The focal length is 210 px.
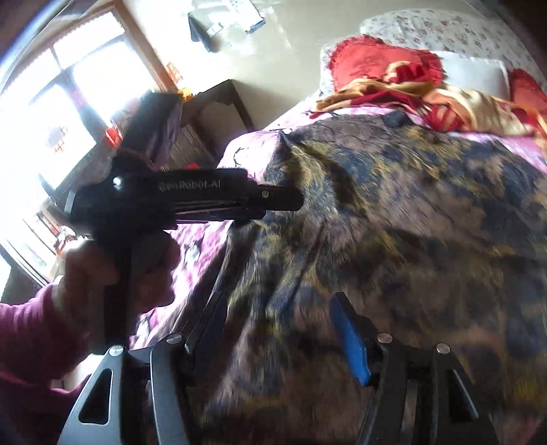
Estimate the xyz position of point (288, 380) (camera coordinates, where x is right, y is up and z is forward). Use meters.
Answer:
(0.010, -0.105, 0.136)

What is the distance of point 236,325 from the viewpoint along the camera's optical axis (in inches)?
7.36

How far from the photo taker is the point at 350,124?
0.231 m

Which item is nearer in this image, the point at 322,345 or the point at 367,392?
the point at 367,392

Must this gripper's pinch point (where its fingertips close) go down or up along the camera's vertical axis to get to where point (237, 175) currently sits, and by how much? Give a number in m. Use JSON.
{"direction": "up", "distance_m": 0.072}

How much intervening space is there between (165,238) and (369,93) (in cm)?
36.4

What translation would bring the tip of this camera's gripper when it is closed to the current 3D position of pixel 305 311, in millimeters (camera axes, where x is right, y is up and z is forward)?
(24, -21, 40)

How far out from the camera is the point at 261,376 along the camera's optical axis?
14.7cm

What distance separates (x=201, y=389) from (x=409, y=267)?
21.1 cm

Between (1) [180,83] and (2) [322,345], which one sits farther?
(1) [180,83]

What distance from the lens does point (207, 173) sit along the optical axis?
102 mm

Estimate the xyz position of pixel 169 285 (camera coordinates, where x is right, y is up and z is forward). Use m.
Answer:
(-0.082, -0.033, 0.145)

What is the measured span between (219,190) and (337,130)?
20.9 cm

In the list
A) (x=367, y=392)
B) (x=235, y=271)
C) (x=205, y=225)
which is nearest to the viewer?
(x=367, y=392)

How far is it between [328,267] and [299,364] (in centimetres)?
8.6

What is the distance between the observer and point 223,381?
15.4 centimetres

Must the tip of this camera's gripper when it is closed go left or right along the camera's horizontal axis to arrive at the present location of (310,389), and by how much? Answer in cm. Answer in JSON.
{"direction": "right", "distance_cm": 2.5}

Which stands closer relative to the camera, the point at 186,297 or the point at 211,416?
the point at 211,416

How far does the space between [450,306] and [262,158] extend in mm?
340

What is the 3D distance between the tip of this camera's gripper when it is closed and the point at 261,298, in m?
0.068

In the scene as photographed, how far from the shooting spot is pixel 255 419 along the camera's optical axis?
12.2cm

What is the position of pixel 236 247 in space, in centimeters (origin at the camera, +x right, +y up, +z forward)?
(-4.5, -0.6, 24.2)

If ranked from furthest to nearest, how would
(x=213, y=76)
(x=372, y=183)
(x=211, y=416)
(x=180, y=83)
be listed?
(x=180, y=83) → (x=213, y=76) → (x=372, y=183) → (x=211, y=416)

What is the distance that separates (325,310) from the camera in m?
0.162

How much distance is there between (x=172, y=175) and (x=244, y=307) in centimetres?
14.0

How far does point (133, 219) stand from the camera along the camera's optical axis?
10.4 cm

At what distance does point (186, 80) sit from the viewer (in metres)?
1.474
